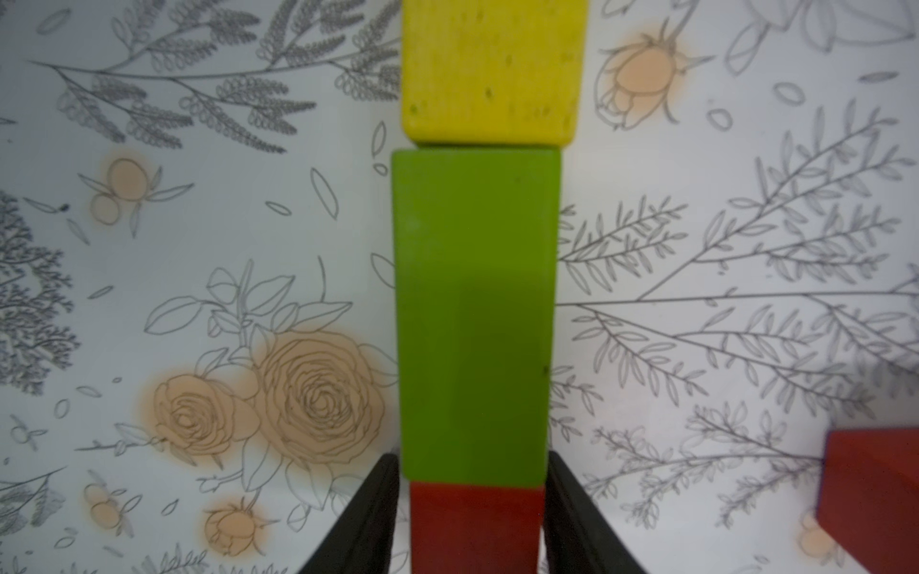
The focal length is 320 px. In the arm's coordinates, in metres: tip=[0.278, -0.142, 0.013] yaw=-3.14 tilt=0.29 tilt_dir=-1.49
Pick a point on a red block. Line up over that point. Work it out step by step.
Red block: pixel (475, 527)
Where the gripper would land: (464, 467)
Offset right in the picture ~ 0.003 m
Offset up in the picture ~ 0.002 m
Picture right, in the arm's axes = (cos(yaw), sin(yaw)) = (cos(-3.14), sin(-3.14)) = (-1.000, -0.002)
Picture up, in the arm's axes = (-sin(yaw), cos(yaw)) = (0.002, -1.000)
Move = offset right * picture right + offset up * picture up = 0.003 * (-1.000, -0.002) + 0.002 * (0.002, -1.000) = (-0.003, -0.002) m
Target = tip + move = (0.278, -0.142) + (-0.003, -0.002) = (0.275, -0.144) m
Length of the move = sqrt((-0.003)**2 + (-0.002)**2) = 0.004 m
Lined up to begin with (within 0.02 m)? 0.004 < 0.02, so yes
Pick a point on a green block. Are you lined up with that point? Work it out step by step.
Green block: pixel (475, 317)
Where the gripper would land: (464, 467)
Offset right in the picture ~ 0.002 m
Offset up in the picture ~ 0.050 m
Picture right, in the arm's axes = (cos(yaw), sin(yaw)) = (cos(-3.14), sin(-3.14)) = (-1.000, -0.002)
Picture up, in the arm's axes = (-sin(yaw), cos(yaw)) = (0.002, -1.000)
Move = offset right * picture right + offset up * picture up = 0.002 * (-1.000, -0.002) + 0.050 * (0.002, -1.000) = (-0.002, -0.050) m
Target = tip + move = (0.278, -0.142) + (-0.002, -0.050) = (0.276, -0.192) m
Length of the move = sqrt((-0.002)**2 + (-0.050)**2) = 0.050 m
Lined up (within 0.02 m)? 0.050 >= 0.02, so no
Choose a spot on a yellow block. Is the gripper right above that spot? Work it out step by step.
Yellow block: pixel (490, 69)
Where the gripper would land: (464, 467)
Offset right in the picture ~ 0.005 m
Offset up in the picture ~ 0.089 m
Picture right, in the arm's axes = (cos(yaw), sin(yaw)) = (cos(-3.14), sin(-3.14)) = (-1.000, -0.002)
Picture up, in the arm's axes = (-sin(yaw), cos(yaw)) = (0.002, -1.000)
Move = offset right * picture right + offset up * picture up = 0.005 * (-1.000, -0.002) + 0.089 * (0.002, -1.000) = (-0.005, -0.089) m
Target = tip + move = (0.278, -0.142) + (-0.005, -0.089) = (0.273, -0.231) m
Length of the move = sqrt((-0.005)**2 + (-0.089)**2) = 0.089 m
Lined up (within 0.02 m)? 0.089 >= 0.02, so no
